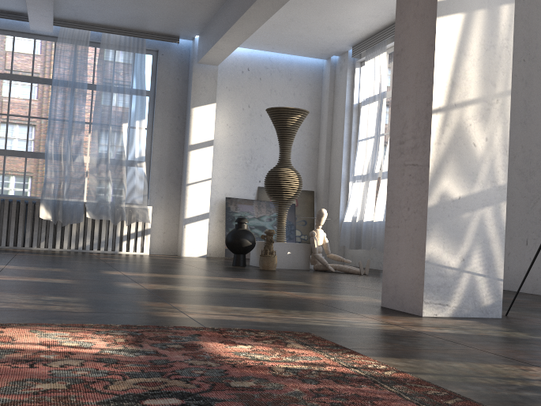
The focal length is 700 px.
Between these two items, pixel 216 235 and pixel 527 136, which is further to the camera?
pixel 216 235

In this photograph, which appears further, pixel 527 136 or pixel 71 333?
pixel 527 136

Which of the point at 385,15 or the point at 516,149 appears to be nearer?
the point at 516,149

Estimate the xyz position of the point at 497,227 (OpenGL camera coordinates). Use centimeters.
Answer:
(149, -16, -456)

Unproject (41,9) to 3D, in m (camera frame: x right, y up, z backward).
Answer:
(-3.37, 2.84, -10.34)

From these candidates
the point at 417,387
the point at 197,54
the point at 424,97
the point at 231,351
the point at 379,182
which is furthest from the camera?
the point at 197,54

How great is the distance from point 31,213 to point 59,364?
33.6 ft

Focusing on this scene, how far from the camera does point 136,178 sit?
39.8 feet

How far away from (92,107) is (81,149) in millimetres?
871

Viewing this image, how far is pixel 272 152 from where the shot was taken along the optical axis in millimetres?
13495

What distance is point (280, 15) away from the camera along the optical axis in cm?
1114

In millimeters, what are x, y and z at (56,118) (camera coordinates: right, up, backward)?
(-3715, 1460, -12183)

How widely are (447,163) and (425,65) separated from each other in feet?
2.17

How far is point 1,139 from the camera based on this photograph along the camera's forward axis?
1199 cm

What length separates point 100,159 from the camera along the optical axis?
39.8 feet

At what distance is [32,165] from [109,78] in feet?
6.60

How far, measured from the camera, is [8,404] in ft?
5.50

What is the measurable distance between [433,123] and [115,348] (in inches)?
107

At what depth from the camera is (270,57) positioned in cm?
1354

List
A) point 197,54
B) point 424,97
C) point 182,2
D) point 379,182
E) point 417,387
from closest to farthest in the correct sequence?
point 417,387, point 424,97, point 182,2, point 379,182, point 197,54

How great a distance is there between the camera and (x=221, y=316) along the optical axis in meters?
3.79

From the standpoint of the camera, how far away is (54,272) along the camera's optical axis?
21.5 ft

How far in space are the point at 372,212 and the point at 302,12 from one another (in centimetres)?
335
